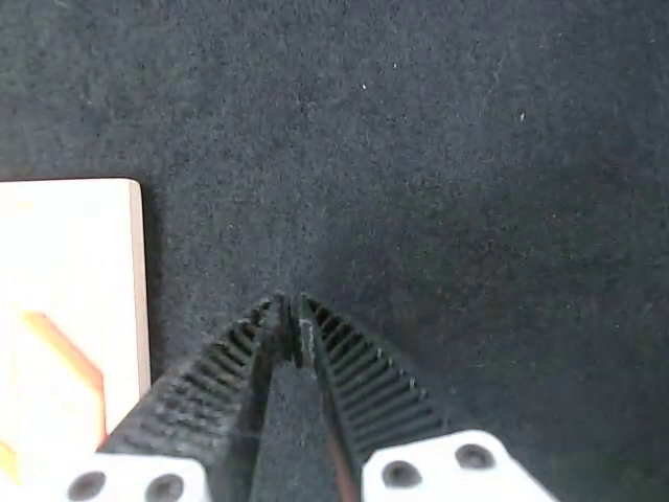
Prompt: How far from the camera would you say the surface at (150, 116) is? Answer in cm. Leave out the unit.
Response: 14.5

Prompt: Looking at this photo, what's the depth of the surface at (404, 417)? Answer in cm. Leave out the unit.
Response: 8.7

Prompt: dist the surface at (381, 53) to the surface at (541, 82)? Answer in cm. Leave out the unit.
Response: 4.9

Prompt: Does the surface at (151, 474) or the surface at (541, 82) sit farther from the camera?
Response: surface at (541, 82)

Prompt: Give me the depth of the surface at (188, 104). Answer in cm. Leave out the unit.
Response: 14.5

Prompt: What's the z-distance of the surface at (381, 53) from the camera? Answer in cm. Leave out the unit.
Response: 14.4

Prompt: What's the camera's distance to the surface at (445, 358)? Answer in cm. Leave out the unit.
Response: 14.5

Prompt: Could you tell me how far apart the surface at (188, 104) and the surface at (150, 116) really are? Answer in cm. Leave out the unit.
Response: 1.2

